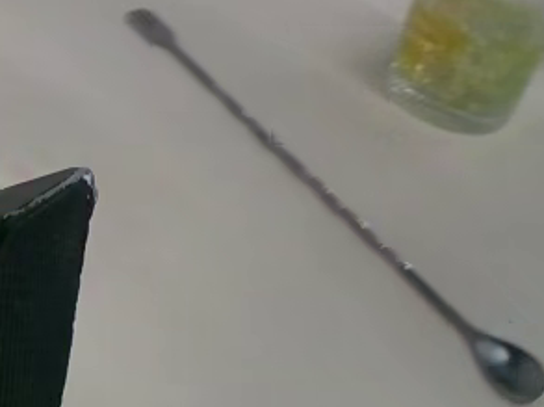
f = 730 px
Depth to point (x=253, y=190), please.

~311 mm

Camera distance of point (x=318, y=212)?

~309 mm

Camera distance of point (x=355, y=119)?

~362 mm

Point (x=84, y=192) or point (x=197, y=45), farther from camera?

point (x=197, y=45)

